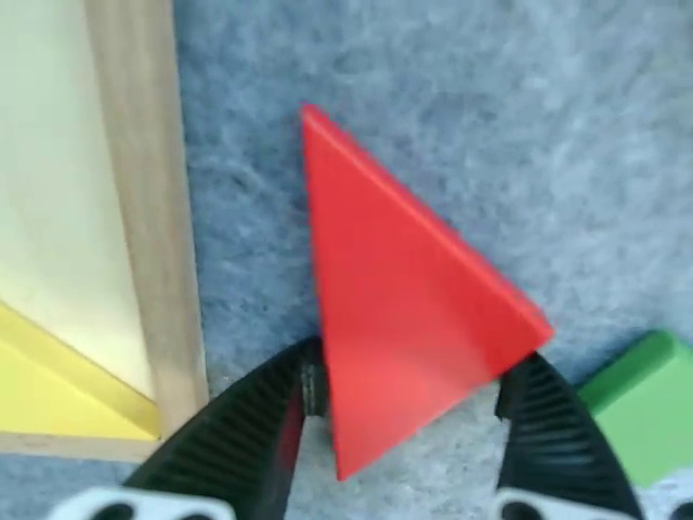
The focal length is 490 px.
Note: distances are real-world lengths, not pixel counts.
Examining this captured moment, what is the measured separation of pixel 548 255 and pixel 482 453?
0.063 m

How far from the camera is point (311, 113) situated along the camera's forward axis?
3.22 inches

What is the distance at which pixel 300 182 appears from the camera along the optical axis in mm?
92

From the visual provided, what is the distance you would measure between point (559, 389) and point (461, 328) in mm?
22

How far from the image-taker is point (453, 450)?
132 millimetres

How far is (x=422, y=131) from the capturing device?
0.087 metres

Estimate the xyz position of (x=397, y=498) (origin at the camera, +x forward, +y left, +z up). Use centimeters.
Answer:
(14.4, -1.1, -7.0)

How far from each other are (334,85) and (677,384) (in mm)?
97

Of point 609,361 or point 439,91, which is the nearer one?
point 439,91

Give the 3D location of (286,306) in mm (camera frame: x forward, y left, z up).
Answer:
(108, 16, -10)

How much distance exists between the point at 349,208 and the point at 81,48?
0.163 feet

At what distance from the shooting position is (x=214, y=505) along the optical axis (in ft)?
0.233

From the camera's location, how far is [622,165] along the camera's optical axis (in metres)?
0.090

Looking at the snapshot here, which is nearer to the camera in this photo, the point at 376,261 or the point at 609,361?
the point at 376,261

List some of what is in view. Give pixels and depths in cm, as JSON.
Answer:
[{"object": "red triangle", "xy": [401, 326], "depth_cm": 9.9}]

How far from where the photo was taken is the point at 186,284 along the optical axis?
0.316ft

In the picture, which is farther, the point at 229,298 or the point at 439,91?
the point at 229,298

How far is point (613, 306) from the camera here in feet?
0.351
